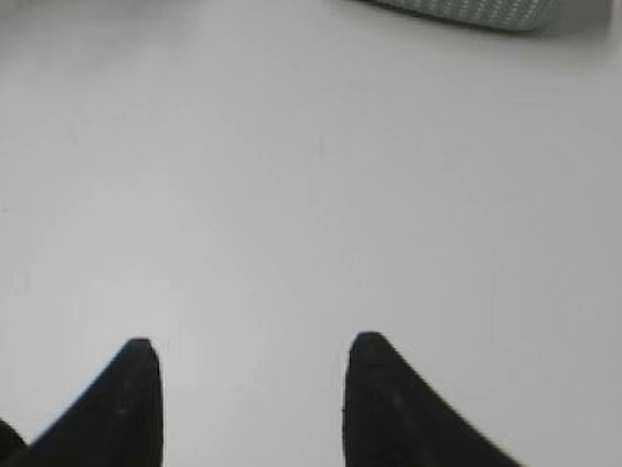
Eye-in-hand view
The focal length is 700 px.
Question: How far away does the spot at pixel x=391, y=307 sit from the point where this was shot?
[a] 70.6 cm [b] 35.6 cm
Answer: [b] 35.6 cm

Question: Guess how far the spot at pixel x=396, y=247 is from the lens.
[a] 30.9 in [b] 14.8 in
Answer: [b] 14.8 in

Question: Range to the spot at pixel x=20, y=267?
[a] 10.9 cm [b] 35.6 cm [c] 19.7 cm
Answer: [b] 35.6 cm

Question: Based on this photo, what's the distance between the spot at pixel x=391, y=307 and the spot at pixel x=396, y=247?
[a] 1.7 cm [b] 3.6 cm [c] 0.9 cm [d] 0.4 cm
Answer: [b] 3.6 cm

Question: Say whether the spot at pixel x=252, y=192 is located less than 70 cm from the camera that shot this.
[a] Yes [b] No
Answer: [a] Yes

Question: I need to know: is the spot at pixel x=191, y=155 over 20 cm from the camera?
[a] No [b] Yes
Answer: [b] Yes

